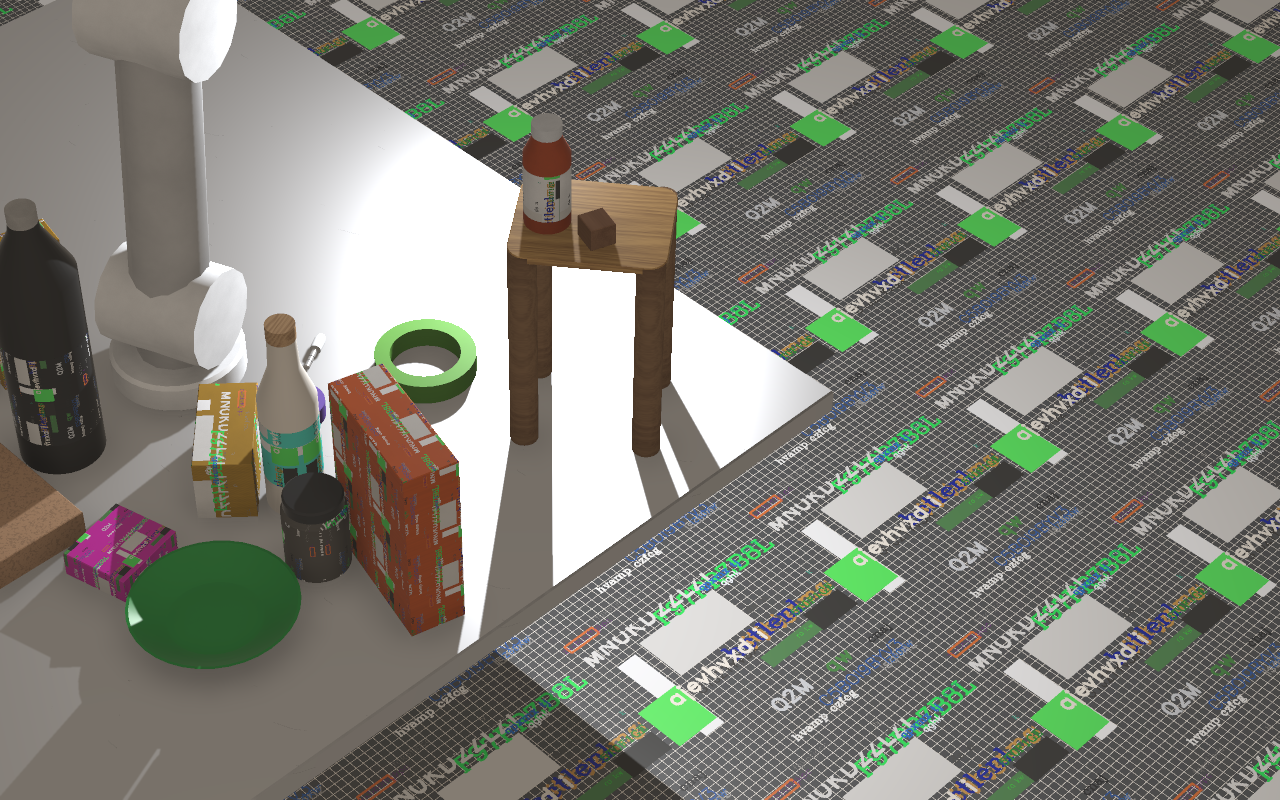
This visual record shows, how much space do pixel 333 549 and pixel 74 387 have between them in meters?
0.317

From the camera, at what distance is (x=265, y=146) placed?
3.030 meters

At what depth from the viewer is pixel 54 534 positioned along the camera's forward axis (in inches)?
99.09

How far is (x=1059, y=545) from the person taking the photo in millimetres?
3510

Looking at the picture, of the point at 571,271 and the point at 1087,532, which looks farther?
the point at 1087,532

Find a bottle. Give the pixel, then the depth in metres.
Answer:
[46,348], 2.504 metres

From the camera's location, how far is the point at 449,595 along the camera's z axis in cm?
245.6

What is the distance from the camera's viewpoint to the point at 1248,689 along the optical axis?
3325 millimetres

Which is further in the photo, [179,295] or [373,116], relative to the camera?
[373,116]

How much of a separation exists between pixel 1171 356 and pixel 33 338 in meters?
1.900

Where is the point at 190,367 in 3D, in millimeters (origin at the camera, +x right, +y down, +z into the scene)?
(-471, -34, 2690)

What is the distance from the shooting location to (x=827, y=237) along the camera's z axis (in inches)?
157.15

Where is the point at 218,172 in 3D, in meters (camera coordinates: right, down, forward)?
(-0.491, -0.265, 2.991)

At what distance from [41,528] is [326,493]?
291 mm

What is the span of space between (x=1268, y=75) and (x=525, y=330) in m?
2.186

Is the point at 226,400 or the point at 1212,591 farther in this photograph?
the point at 1212,591

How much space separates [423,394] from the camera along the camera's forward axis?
2698 millimetres

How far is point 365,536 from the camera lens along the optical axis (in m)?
2.485

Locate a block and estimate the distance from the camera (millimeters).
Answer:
(596, 229), 2488 millimeters
